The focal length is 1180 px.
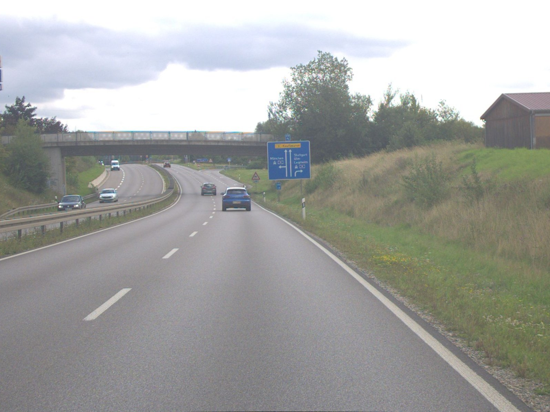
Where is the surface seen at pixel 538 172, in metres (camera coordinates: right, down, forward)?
(7.89, -1.01, 35.24)

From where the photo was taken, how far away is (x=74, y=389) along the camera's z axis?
29.3ft

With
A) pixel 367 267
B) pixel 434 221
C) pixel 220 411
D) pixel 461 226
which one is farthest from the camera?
pixel 434 221

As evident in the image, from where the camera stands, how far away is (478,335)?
1210cm

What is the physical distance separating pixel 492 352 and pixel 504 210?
21974 millimetres

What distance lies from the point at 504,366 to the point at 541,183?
22.4 metres

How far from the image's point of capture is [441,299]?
1623 cm

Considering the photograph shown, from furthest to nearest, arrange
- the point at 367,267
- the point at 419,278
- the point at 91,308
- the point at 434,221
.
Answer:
the point at 434,221 > the point at 367,267 > the point at 419,278 > the point at 91,308

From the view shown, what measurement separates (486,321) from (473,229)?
19204mm

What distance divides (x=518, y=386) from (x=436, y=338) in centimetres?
262

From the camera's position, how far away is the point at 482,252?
89.0 ft

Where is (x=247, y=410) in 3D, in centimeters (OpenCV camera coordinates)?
(-19, 140, 810)

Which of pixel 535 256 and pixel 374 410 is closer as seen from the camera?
pixel 374 410

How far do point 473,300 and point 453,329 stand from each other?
3673 millimetres

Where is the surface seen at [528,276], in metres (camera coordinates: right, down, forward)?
(4.61, 1.27, 21.36)

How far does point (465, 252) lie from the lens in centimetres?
2809

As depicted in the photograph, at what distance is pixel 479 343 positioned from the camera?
1154cm

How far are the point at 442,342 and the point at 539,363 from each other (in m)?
1.63

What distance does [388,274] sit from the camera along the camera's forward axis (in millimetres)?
21086

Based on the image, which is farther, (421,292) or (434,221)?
(434,221)

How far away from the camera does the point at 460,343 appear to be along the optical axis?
39.3 ft

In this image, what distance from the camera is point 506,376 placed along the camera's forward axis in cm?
992

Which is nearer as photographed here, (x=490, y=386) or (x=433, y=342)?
(x=490, y=386)
